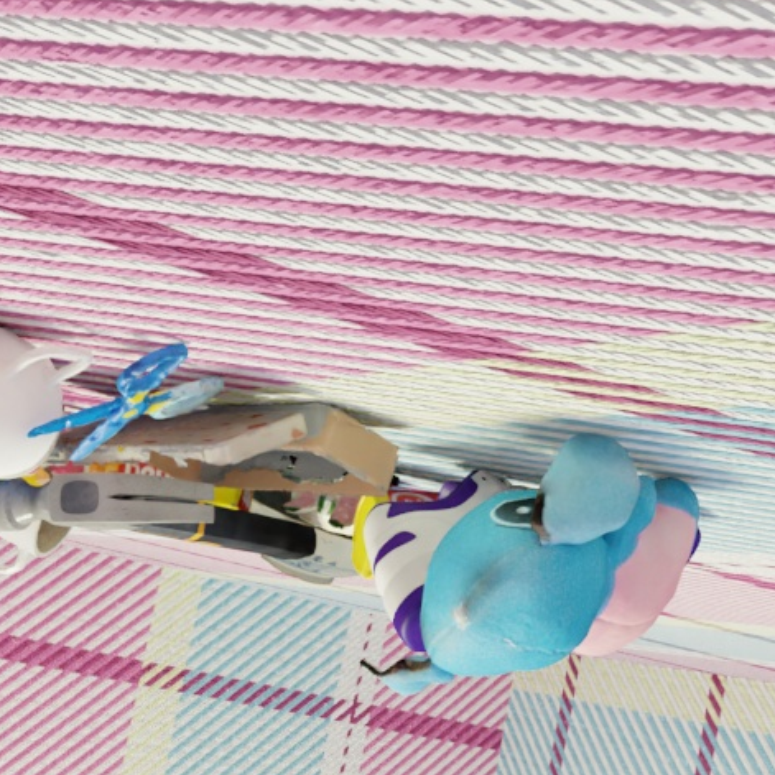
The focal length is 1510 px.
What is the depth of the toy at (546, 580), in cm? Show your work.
Edges: (366, 574), (698, 499)
Physical size across the line of sight ≈ 20.0 cm
Size in pixels = √((698 − 366)² + (574 − 499)²) = 340 px
Distance from the camera = focal length × physical size ÷ size in pixels = 1510 × 20.0 ÷ 340 = 88.8 cm
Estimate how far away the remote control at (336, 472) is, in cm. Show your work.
Edges: (279, 469), (395, 475)
Physical size across the line of sight ≈ 8.3 cm
Size in pixels = √((395 − 279)² + (475 − 469)²) = 116 px
Distance from the camera = focal length × physical size ÷ size in pixels = 1510 × 8.3 ÷ 116 = 108.0 cm
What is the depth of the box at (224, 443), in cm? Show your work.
Edges: (100, 448), (397, 464)
Physical size across the line of sight ≈ 18.9 cm
Size in pixels = √((397 − 100)² + (464 − 448)²) = 297 px
Distance from the camera = focal length × physical size ÷ size in pixels = 1510 × 18.9 ÷ 297 = 96.1 cm
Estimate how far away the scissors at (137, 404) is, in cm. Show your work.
Edges: (28, 437), (186, 357)
Physical size across the line of sight ≈ 9.9 cm
Size in pixels = √((186 − 28)² + (437 − 357)²) = 177 px
Distance from the camera = focal length × physical size ÷ size in pixels = 1510 × 9.9 ÷ 177 = 84.5 cm
